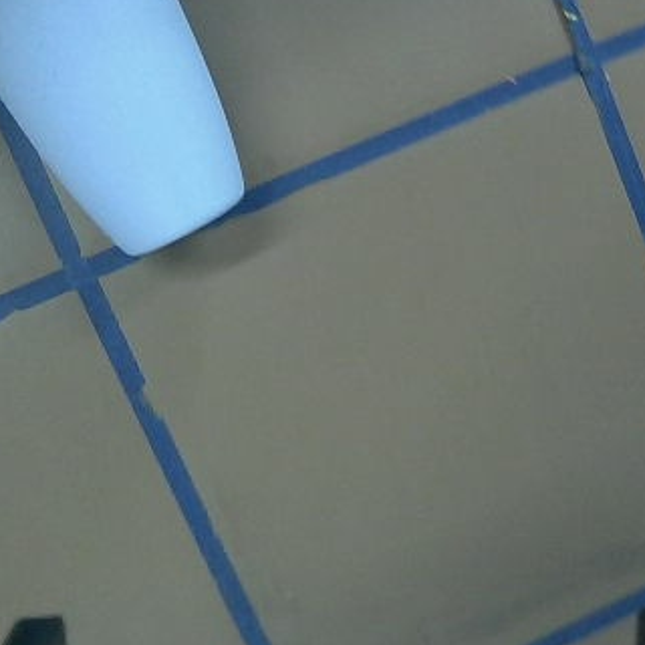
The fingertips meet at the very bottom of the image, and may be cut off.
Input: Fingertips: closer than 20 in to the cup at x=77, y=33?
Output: Yes
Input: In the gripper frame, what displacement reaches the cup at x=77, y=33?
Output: 3.1 in to the left, then 5.0 in up, then 6.7 in forward
